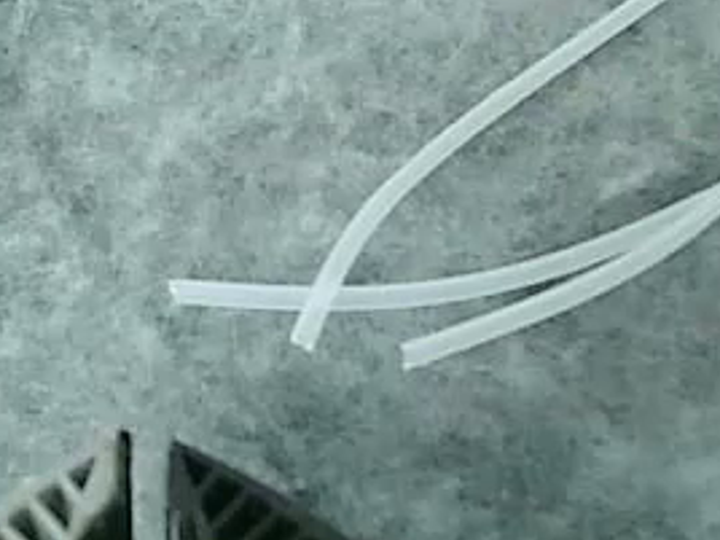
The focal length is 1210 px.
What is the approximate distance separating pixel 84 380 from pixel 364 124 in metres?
0.054

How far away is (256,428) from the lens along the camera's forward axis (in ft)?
0.534

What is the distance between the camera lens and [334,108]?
6.89 inches

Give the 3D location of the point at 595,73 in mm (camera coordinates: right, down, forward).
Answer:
(33, -28, 178)

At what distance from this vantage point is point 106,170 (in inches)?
6.77

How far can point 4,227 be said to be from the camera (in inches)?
6.66

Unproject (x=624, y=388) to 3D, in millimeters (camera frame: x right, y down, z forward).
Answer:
(35, 16, 164)

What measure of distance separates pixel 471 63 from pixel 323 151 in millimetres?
25

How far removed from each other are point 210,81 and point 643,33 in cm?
6.3

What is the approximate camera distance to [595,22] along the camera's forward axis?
17.9cm

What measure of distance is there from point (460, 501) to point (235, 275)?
44 mm

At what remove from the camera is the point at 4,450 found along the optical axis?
161 millimetres

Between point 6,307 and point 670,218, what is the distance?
0.093m

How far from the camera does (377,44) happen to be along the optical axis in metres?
0.178

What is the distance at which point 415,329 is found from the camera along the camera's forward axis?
0.548ft

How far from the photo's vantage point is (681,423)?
0.535 ft

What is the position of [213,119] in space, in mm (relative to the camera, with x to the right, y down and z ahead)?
(-21, -22, 174)
